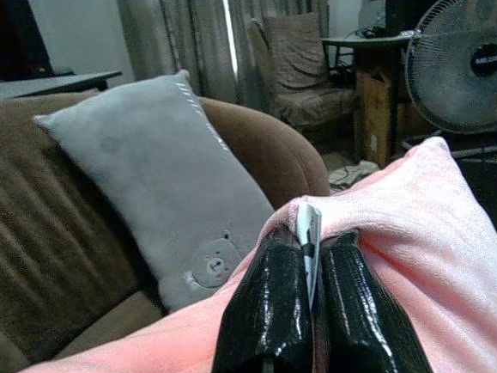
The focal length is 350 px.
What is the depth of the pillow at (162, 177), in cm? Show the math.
Actual span ≈ 21.2 cm
Endpoints: (117, 210), (219, 137)
Span in pixels = √((219 − 117)² + (210 − 137)²) = 125 px
Depth = focal length × actual span / span in pixels = 350 × 21.2 / 125 = 59.4 cm
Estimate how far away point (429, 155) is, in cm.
21.9
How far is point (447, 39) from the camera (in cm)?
112.5
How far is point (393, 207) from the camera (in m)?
0.12
